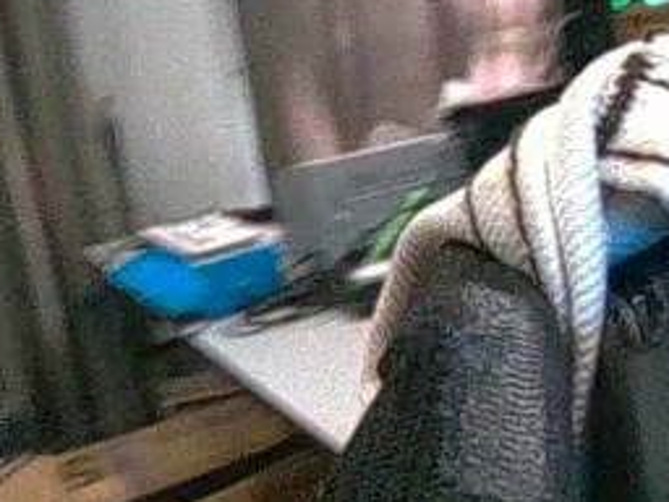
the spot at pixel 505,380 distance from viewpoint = 0.067 m
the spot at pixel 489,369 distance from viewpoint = 0.068 m
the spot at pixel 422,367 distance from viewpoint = 0.070 m
